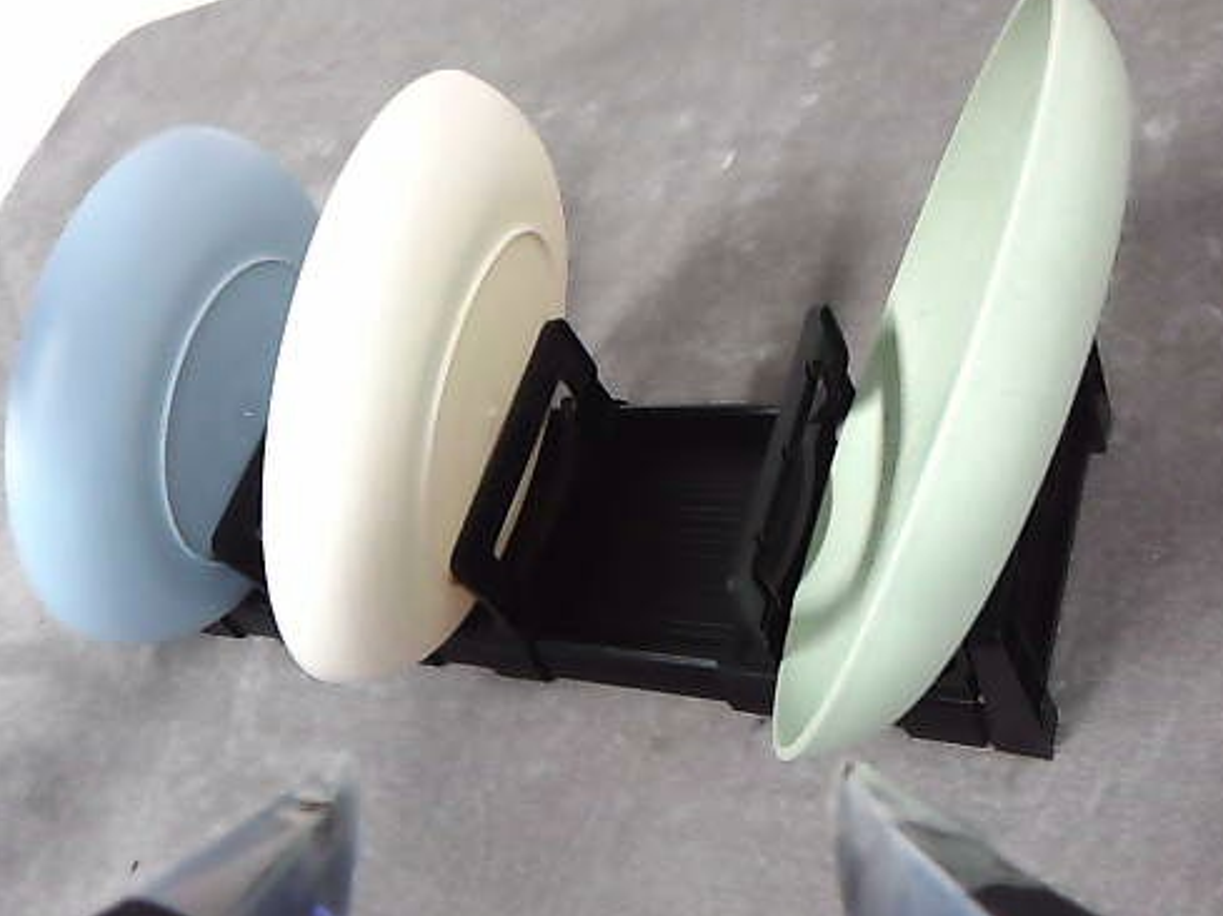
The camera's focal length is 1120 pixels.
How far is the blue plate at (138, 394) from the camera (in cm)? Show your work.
Real span: about 18.3 cm
Opposite edges: (102, 639), (193, 129)
Span in pixels = sqrt((193 - 102)^2 + (639 - 129)^2) = 518 px
Depth = focal length * real span / span in pixels = 1120 * 18.3 / 518 = 39.6 cm
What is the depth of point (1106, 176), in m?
0.21
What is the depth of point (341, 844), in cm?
12.2
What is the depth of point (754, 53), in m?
0.55
